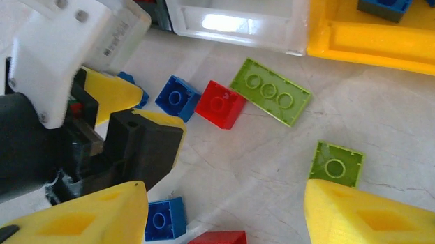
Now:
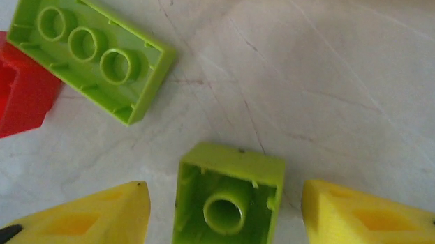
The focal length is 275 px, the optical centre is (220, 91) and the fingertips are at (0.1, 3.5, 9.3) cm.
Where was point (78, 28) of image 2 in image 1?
[268, 83]
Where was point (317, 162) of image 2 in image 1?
[380, 158]
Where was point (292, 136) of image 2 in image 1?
[368, 143]
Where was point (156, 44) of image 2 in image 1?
[307, 92]
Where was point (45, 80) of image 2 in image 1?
[241, 105]
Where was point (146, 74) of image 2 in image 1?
[297, 106]
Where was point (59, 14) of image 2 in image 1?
[257, 77]
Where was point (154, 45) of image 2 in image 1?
[307, 92]
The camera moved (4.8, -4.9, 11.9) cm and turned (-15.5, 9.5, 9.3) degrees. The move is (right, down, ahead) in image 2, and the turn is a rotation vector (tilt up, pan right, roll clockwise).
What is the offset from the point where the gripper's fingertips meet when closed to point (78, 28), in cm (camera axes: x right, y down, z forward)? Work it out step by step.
Same point in image 1: (268, 83)
Lens distortion: small
Without the rotation = (268, 83) rotated by (15.5, -9.5, -9.3) degrees = (215, 3)
Parallax in x = 215 − 78 = 137 px
Pixels from centre = 215 − 220 = -5 px
Depth = (focal length × move right − pixels from centre × move ahead) ÷ parallax = (275 × 4.8 − (-5) × 11.9) ÷ 137 = (1320 − (-59.5)) ÷ 137 = 1379.5 ÷ 137 = 10.1 cm
Right of the camera = (x − centre x) × depth ÷ focal length = (78 − 220) × 10.1 ÷ 275 = -5.2 cm
Down from the camera = (y − centre y) × depth ÷ focal length = (28 − 91) × 10.1 ÷ 275 = -2.3 cm
Offset = (right, down, depth) − fingertips = (-5.2, -2.3, 10.1) − (0.1, 3.5, 9.3) = (-5.3, -5.8, 0.8) cm
Between the fingers? no
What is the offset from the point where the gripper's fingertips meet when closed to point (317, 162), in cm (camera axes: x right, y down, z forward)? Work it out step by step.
Same point in image 1: (380, 158)
Lens distortion: small
Without the rotation = (380, 158) rotated by (15.5, -9.5, -9.3) degrees = (324, 60)
Parallax in y = 60 − 162 = -102 px
Pixels from centre = 60 − 91 = -31 px
Depth = (focal length × move down − pixels from centre × move ahead) ÷ parallax = (275 × (-4.9) − (-31) × 11.9) ÷ (-102) = (-1347.5 − (-368.9)) ÷ (-102) = -978.6 ÷ (-102) = 9.6 cm
Right of the camera = (x − centre x) × depth ÷ focal length = (317 − 220) × 9.6 ÷ 275 = 3.4 cm
Down from the camera = (y − centre y) × depth ÷ focal length = (162 − 91) × 9.6 ÷ 275 = 2.5 cm
Offset = (right, down, depth) − fingertips = (3.4, 2.5, 9.6) − (0.1, 3.5, 9.3) = (3.3, -1.0, 0.3) cm
Between the fingers? maybe
